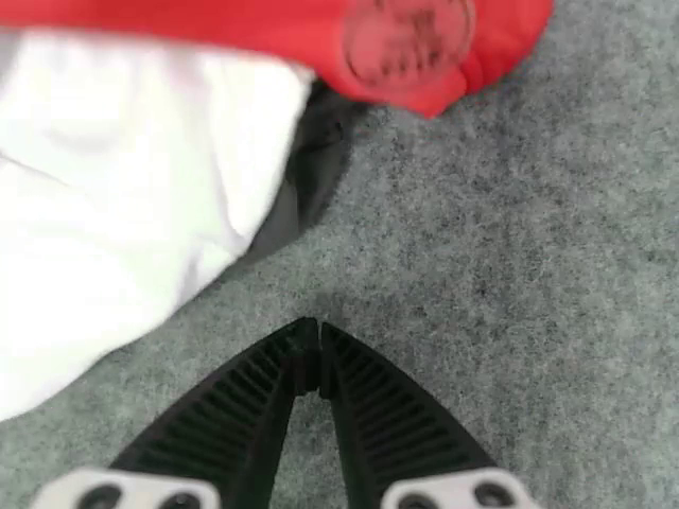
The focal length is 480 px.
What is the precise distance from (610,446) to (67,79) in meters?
0.181

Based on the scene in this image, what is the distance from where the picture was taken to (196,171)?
4.54 inches

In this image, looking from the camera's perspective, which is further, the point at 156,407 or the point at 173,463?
the point at 156,407

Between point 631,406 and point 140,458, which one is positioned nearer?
point 140,458

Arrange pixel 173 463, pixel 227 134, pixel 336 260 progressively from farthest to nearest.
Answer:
pixel 336 260, pixel 227 134, pixel 173 463

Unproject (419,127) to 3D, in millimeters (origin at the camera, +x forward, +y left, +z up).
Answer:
(144, -21, 38)

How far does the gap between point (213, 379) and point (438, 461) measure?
0.049 metres

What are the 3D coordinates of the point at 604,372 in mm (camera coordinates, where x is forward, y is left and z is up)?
(145, -77, -36)

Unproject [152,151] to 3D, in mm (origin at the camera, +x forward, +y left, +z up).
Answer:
(116, 48, 25)

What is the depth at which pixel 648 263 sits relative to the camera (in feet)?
0.492

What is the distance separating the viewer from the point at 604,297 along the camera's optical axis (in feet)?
0.483

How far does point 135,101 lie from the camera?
11.7 centimetres

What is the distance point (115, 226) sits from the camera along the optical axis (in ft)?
0.377

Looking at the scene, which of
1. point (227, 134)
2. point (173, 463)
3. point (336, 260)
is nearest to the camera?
point (173, 463)

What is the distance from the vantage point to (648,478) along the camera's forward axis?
5.68 inches

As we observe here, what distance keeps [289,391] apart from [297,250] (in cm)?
4.3

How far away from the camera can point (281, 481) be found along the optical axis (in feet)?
0.432

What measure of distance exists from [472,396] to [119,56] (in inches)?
5.16

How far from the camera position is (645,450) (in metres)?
0.145

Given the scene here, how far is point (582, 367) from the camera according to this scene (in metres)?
0.145

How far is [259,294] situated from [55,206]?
0.054 meters

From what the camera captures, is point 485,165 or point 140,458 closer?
point 140,458

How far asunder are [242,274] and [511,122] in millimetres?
93
